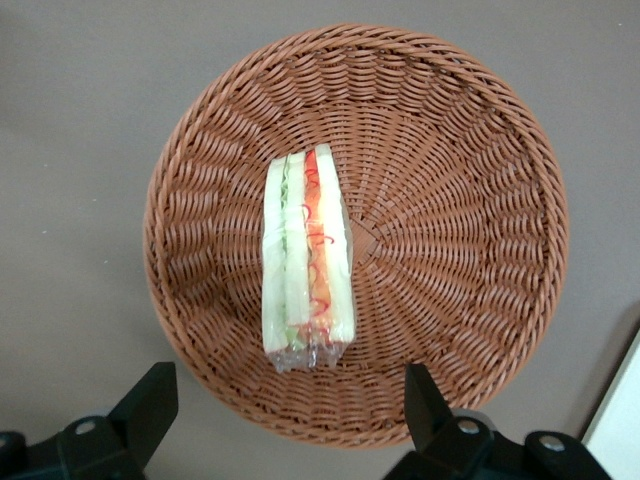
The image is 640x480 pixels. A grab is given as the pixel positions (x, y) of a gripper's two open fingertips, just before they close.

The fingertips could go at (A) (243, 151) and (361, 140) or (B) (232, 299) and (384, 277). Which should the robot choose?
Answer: B

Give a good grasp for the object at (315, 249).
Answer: [[249, 291], [365, 273]]

